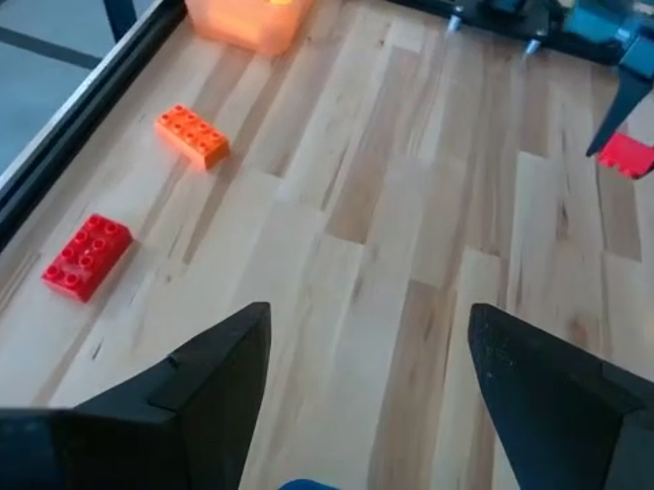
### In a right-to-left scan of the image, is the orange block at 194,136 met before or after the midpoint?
after

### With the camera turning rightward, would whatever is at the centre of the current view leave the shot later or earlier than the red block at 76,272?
later

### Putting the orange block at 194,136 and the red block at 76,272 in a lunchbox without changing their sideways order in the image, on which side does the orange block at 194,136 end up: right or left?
right

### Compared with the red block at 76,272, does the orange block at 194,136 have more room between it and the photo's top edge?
no

